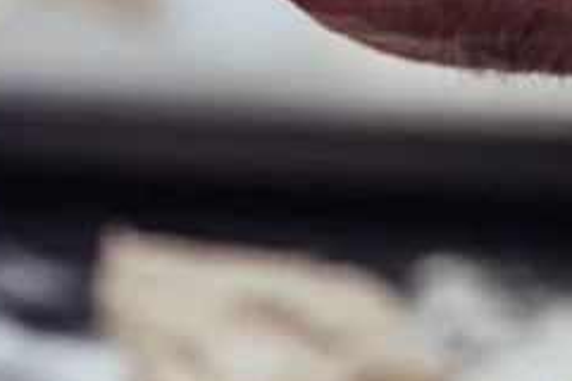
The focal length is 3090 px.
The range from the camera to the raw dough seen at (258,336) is 73 cm.
